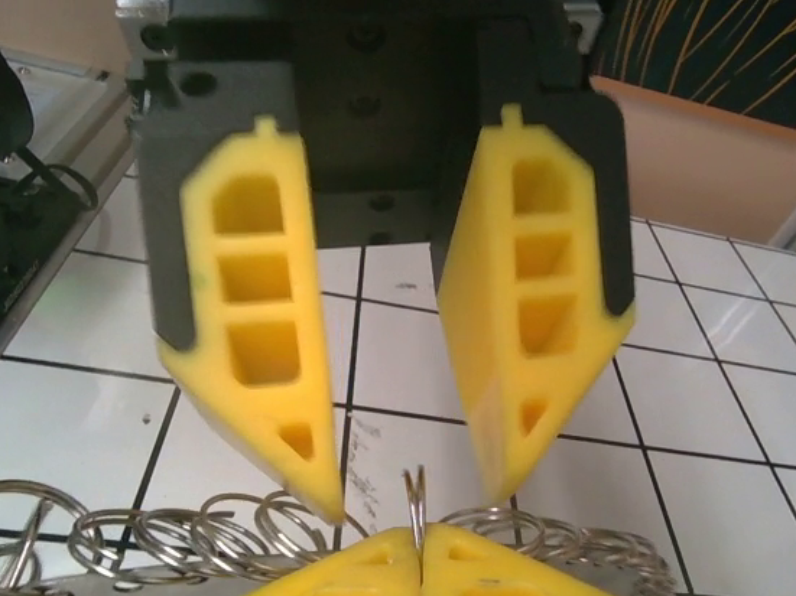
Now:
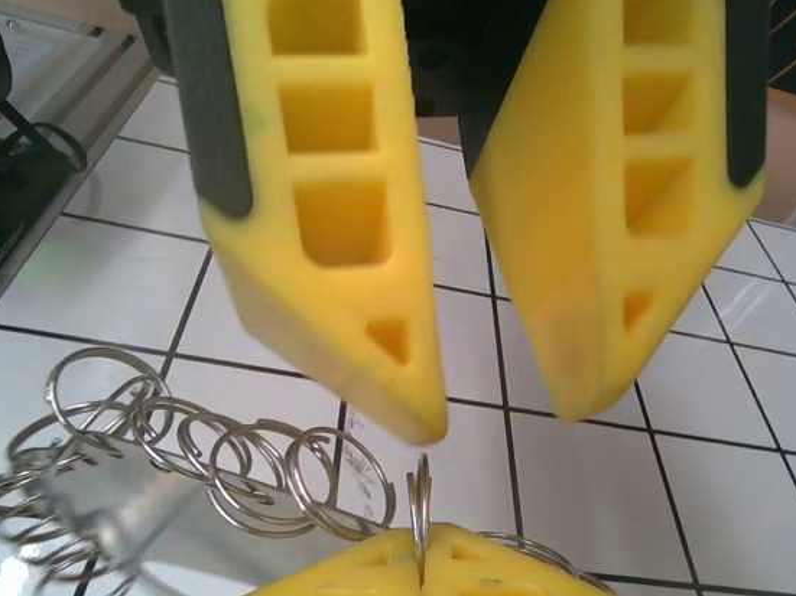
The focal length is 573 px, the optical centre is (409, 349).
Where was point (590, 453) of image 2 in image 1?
[585, 470]
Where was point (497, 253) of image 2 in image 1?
moved
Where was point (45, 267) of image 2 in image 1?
[59, 301]
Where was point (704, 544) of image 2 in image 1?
[698, 556]
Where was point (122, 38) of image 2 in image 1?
[125, 82]
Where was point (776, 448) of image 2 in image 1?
[765, 461]
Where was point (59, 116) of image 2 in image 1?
[70, 156]
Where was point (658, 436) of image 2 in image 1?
[650, 452]
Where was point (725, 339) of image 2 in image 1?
[714, 358]
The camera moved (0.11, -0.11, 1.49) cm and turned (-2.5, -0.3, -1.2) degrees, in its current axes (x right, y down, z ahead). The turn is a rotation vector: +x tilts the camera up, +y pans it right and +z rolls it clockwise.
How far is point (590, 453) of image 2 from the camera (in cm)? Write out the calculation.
Match in image 1: (585, 470)
Lens distortion: small
Corrected for the turn = (585, 470) rotated by (2.5, 0.3, 1.2) degrees = (585, 448)
Disparity in x = 585 - 590 = -5 px, too small to triangulate
Depth by eye: about 34.6 cm
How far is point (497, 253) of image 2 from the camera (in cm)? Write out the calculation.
Match in image 1: it moved, so can't triangulate
Depth by eye: about 11.0 cm
